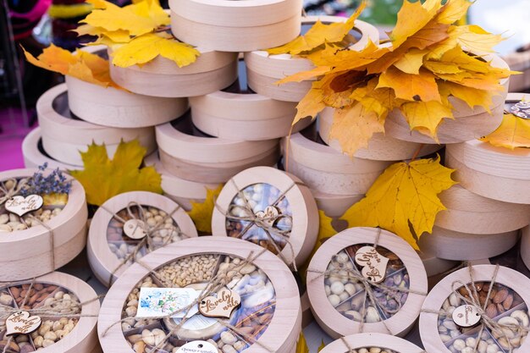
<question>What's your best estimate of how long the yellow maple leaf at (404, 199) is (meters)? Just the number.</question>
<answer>0.17</answer>
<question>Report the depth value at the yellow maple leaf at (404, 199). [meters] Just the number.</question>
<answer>1.37</answer>
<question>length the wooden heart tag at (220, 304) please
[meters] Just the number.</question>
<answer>0.06</answer>
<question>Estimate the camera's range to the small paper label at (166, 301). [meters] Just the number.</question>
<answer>1.28</answer>
